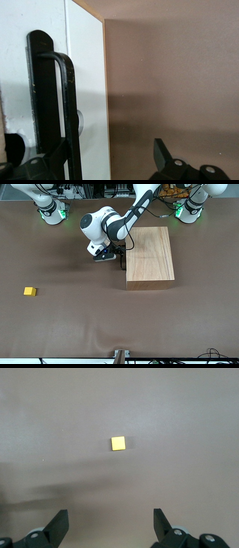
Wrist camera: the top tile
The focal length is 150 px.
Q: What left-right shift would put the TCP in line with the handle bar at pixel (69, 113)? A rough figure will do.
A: Left by 3cm.
